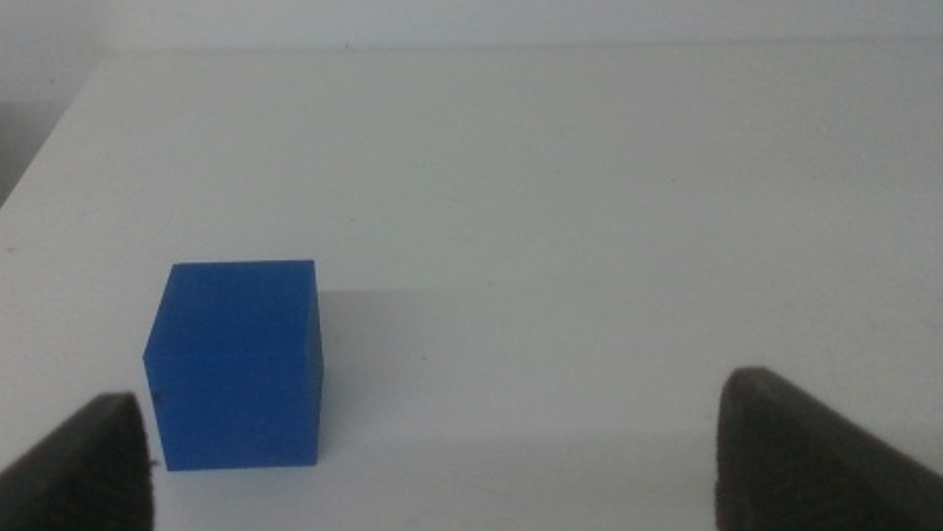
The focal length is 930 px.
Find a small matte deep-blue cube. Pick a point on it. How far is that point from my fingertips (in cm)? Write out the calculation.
Where the fingertips would meet: pixel (450, 437), depth: about 11.9 cm
Small matte deep-blue cube: pixel (234, 350), depth: about 29.7 cm
Ahead = object depth - fingertip depth = 29.7 - 11.9 = 17.8 cm
Right of the fingertips: about -6.3 cm
Down from the fingertips: about 1.5 cm
Total distance = sqrt(ahead^2 + right^2 + down^2) = sqrt(17.8^2 + (-6.3)^2 + 1.5^2) = 18.9 cm
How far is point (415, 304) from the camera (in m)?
0.396
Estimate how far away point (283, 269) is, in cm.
33.0
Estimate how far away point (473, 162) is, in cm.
50.1
